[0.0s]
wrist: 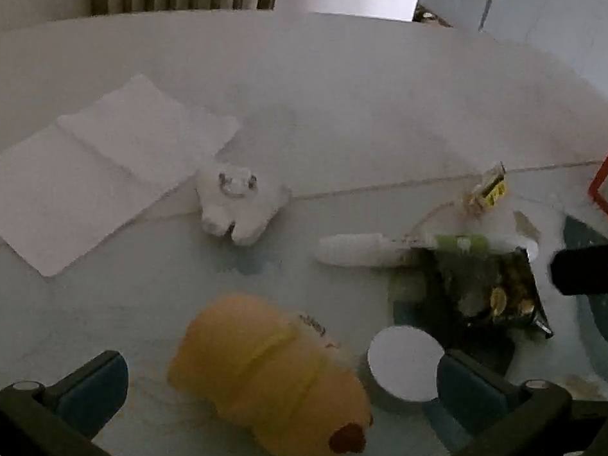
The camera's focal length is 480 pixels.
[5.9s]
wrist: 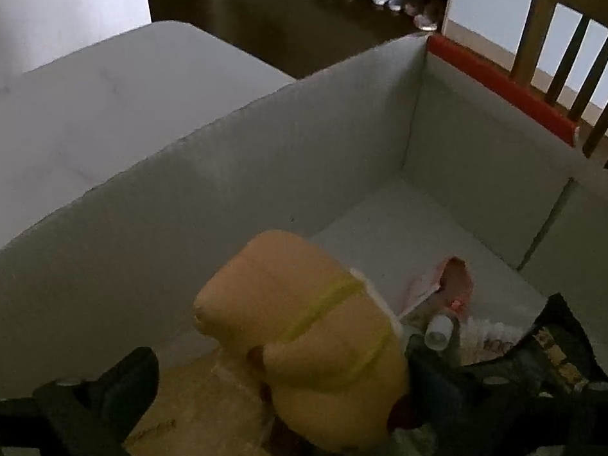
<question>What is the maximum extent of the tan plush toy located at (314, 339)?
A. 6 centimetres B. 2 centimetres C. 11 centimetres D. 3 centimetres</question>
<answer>A</answer>
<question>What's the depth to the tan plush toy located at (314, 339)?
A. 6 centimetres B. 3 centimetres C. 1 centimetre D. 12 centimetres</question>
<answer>D</answer>
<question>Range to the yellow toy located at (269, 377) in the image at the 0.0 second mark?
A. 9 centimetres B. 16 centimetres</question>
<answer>B</answer>
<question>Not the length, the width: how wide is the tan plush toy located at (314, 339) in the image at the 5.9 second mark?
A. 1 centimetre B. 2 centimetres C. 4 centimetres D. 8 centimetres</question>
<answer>C</answer>
